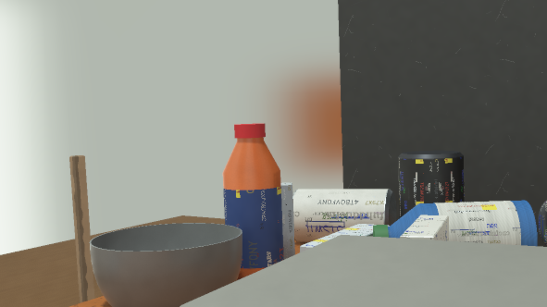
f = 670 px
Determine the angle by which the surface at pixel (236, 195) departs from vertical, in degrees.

0°

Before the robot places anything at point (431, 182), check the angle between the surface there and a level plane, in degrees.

90°

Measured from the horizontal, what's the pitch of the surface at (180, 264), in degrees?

87°

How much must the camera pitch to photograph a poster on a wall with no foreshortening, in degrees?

4°

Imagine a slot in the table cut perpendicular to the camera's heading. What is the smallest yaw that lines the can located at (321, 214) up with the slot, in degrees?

20°

